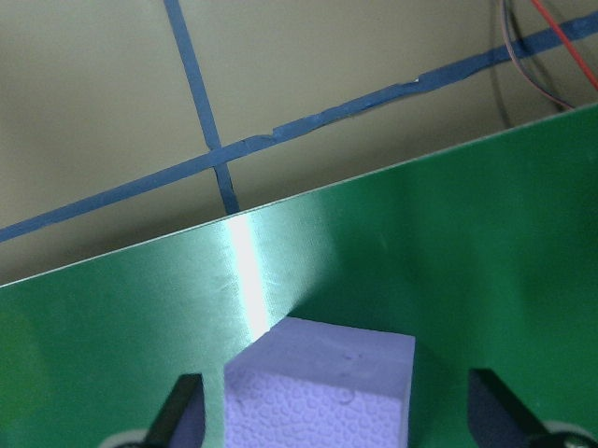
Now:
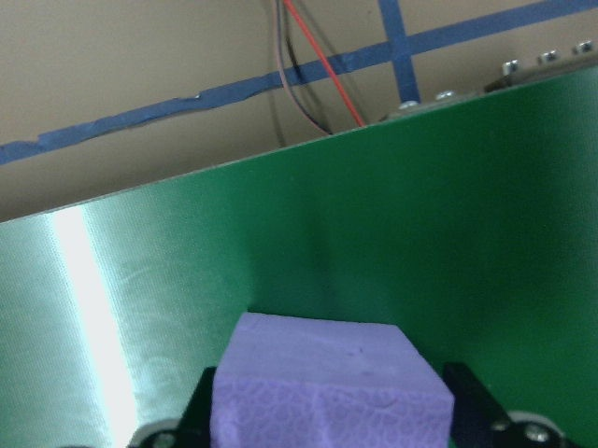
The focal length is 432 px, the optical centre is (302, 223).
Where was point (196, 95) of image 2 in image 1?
[415, 79]
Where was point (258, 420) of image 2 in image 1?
moved
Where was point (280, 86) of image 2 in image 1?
[505, 60]
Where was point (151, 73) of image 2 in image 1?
[372, 63]
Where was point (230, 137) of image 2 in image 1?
[449, 117]
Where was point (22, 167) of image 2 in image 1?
[260, 158]
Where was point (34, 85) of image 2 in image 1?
[269, 85]
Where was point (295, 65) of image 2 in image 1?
[519, 38]
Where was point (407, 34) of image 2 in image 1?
out of view
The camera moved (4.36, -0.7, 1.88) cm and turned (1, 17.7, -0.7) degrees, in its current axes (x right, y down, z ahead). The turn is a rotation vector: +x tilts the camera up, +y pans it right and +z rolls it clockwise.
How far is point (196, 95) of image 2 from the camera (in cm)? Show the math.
Same point in image 1: (415, 79)
Lens distortion: small
Without the rotation = (415, 79) rotated by (-1, -17.7, 0.7) degrees = (280, 92)
Disparity in x = 280 − 196 = 84 px
Pixels from centre = 280 − 302 = -22 px
Depth = (focal length × move right − pixels from centre × move ahead) ÷ disparity = (432 × 4.36 − (-22) × 1.88) ÷ 84 = (1883.52 − (-41.36)) ÷ 84 = 1924.88 ÷ 84 = 22.9 cm
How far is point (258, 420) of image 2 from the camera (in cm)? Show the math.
Same point in image 1: it moved, so can't triangulate
Depth by eye ≈ 11.5 cm
